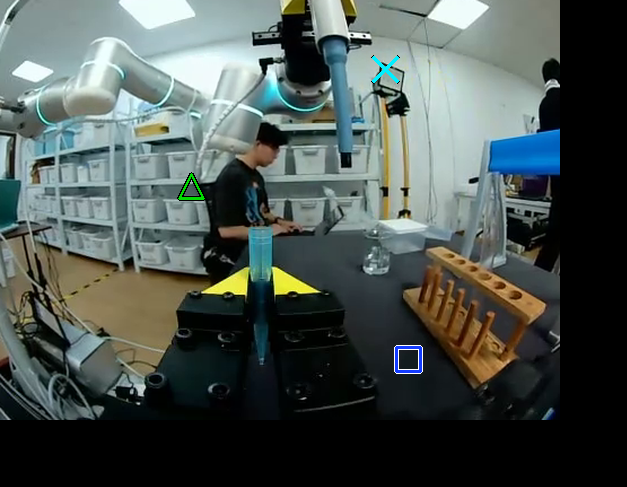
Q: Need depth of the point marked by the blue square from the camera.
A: 21 cm
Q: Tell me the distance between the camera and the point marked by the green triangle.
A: 240 cm
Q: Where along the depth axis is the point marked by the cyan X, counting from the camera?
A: 149 cm
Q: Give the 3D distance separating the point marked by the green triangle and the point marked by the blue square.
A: 248 cm
